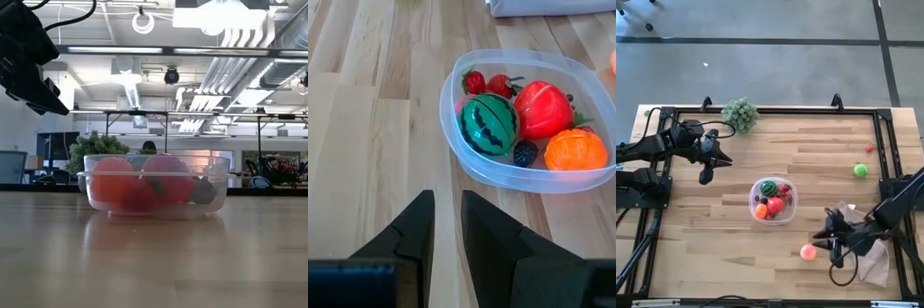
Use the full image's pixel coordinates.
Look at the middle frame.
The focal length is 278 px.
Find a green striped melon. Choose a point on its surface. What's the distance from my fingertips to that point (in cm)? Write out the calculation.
Where the fingertips would meet: at (453, 204), depth: about 11.0 cm
Green striped melon: at (487, 123), depth: about 23.2 cm
Ahead = object depth - fingertip depth = 23.2 - 11.0 = 12.2 cm
Right of the fingertips: about 4.1 cm
Down from the fingertips: about -4.7 cm
Total distance = sqrt(ahead^2 + right^2 + down^2) = sqrt(12.2^2 + 4.1^2 + (-4.7)^2) = 13.7 cm
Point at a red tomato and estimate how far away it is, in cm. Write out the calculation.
Position in the image: (544, 108)
Edges: (537, 80), (549, 137)
Size in pixels = sqrt((549 - 537)^2 + (137 - 80)^2) = 58 px
True size: about 5.5 cm
Distance = focal length * true size / size in pixels = 278 * 5.5 / 58 = 26.4 cm
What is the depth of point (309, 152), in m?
0.28
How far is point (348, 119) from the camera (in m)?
0.31
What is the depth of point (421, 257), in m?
0.06
